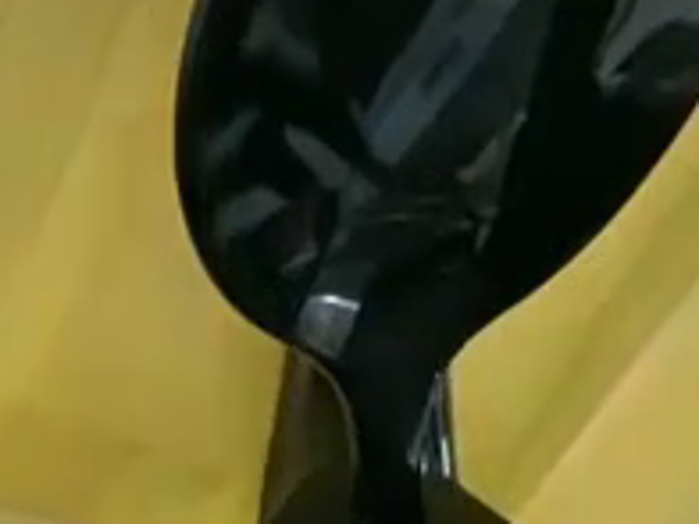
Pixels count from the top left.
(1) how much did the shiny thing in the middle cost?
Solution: can't tell from the photo
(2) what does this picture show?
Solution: a close-up of a shiny black object shaped like a spoon, with a rounded wide part narrowing to a neck, over a yellow surface.
(3) Looking at this photo, what's the depth of the black spoon at 479,5?
Solution: 7.4 centimeters.
(4) What is the distance between the camera and point 404,251?
Solution: 8.3 centimeters.
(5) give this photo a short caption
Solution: glossy black spoon shape on yellow
